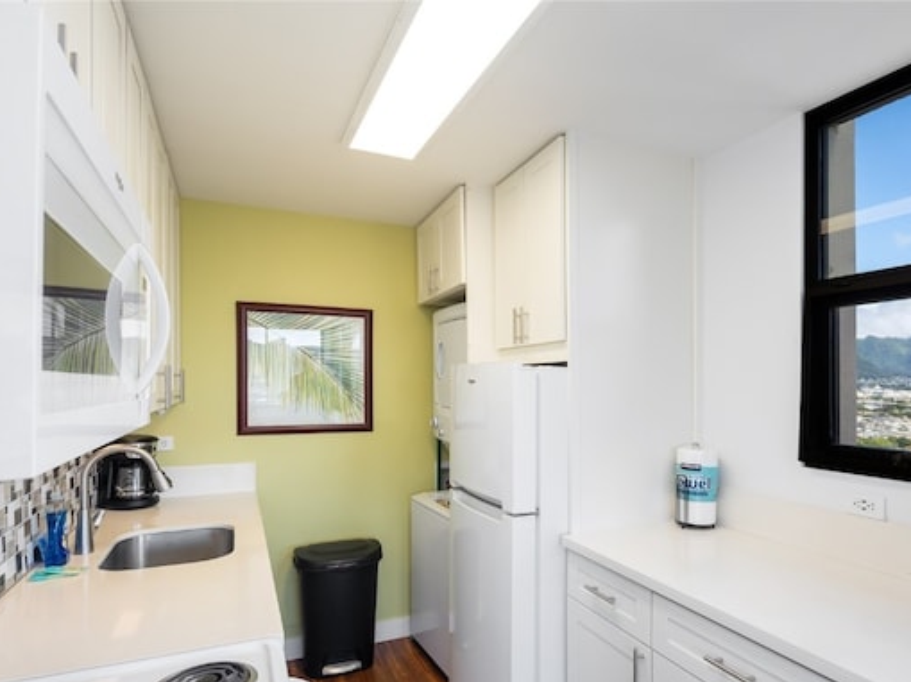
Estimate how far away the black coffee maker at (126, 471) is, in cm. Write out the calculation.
Opposite edges: (127, 435), (126, 509)
True size: about 32.9 cm
Size in the image = sqrt((127 - 126)^2 + (509 - 435)^2) = 74 px
Focal length: about 600 px
Depth = focal length * true size / size in the image = 600 * 32.9 / 74 = 266.8 cm
